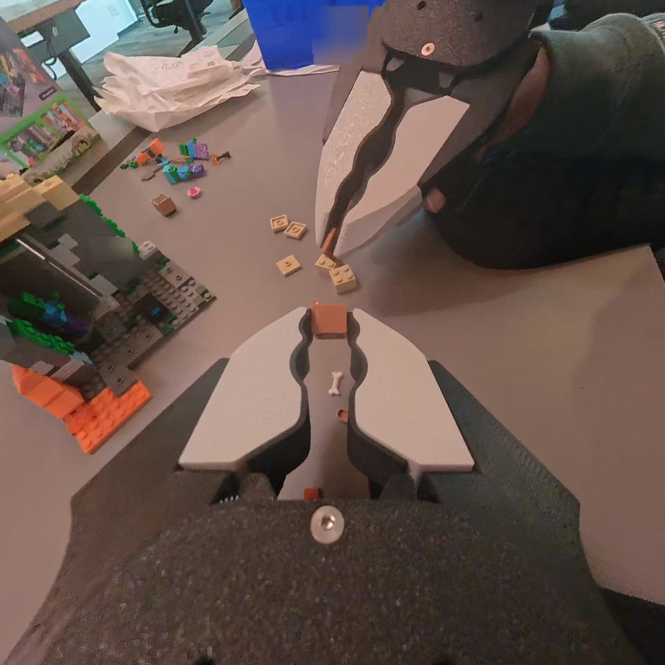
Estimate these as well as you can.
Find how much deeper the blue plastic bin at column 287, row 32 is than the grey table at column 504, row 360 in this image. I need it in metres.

About 0.277 metres.

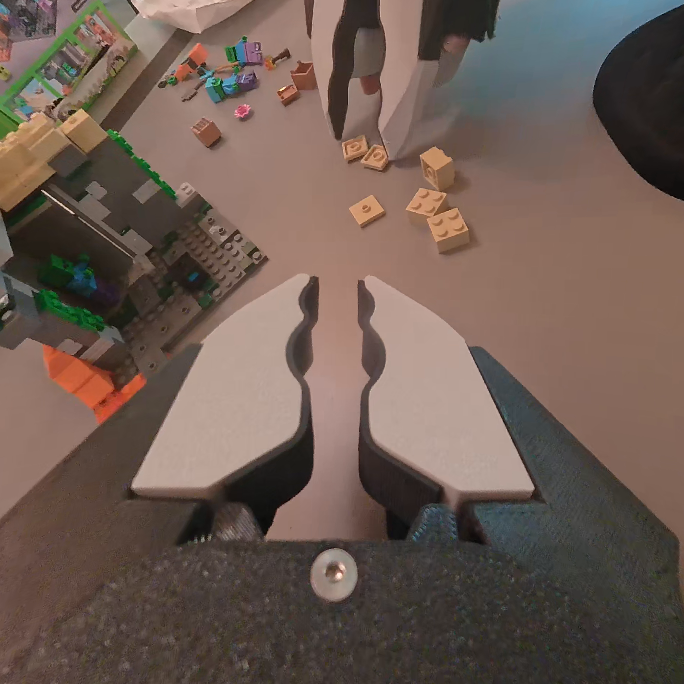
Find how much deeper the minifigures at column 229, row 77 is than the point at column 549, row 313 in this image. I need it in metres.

About 0.165 metres.

